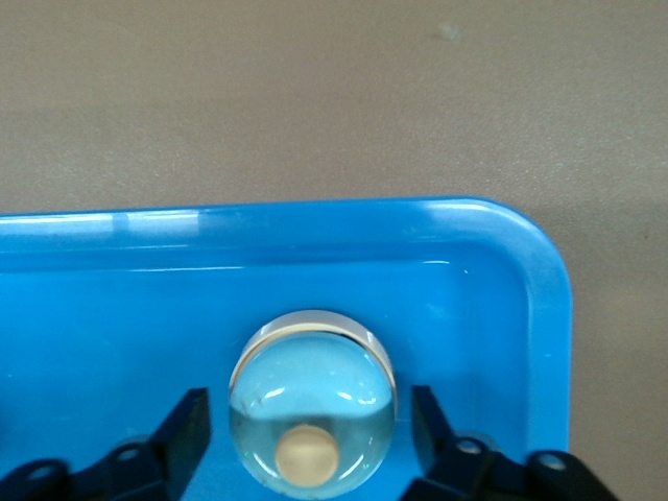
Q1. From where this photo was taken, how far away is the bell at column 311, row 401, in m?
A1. Approximately 0.125 metres

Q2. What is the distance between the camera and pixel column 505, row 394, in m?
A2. Approximately 0.146 metres

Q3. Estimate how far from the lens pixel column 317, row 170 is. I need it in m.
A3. Approximately 0.160 metres

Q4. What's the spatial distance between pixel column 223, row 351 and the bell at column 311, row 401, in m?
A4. Approximately 0.059 metres

